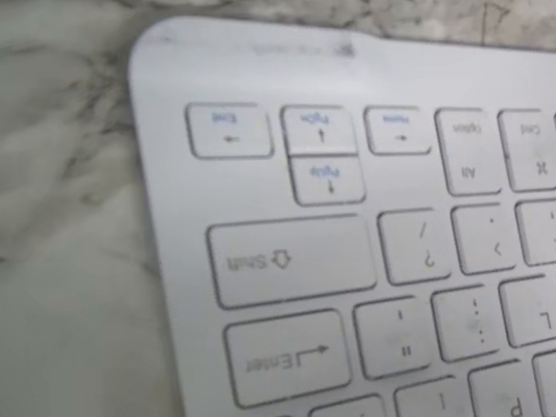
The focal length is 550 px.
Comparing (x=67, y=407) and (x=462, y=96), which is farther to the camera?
(x=462, y=96)

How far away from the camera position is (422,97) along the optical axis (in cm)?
12.2

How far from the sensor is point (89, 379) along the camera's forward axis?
101mm

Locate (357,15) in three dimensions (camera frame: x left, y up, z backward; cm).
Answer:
(-1.8, 3.7, -12.4)

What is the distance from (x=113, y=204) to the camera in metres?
0.109

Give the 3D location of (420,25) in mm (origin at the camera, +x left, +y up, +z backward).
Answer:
(-31, 38, -126)

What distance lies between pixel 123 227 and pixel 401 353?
2.02 inches

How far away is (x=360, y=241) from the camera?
0.111 meters

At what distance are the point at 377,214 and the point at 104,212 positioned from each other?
46mm

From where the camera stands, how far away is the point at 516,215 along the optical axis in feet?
0.384

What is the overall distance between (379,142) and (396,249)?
0.021m

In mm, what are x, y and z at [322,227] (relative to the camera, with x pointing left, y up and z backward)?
(-9, -3, -111)

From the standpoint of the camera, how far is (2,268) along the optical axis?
105mm

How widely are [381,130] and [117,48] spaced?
4.6cm

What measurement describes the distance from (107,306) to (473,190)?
0.071m

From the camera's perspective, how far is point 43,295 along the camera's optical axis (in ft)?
0.342

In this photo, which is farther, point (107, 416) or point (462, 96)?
point (462, 96)

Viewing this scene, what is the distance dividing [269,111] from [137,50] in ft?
0.073

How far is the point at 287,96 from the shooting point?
4.61 inches

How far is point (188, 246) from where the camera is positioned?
0.352 feet
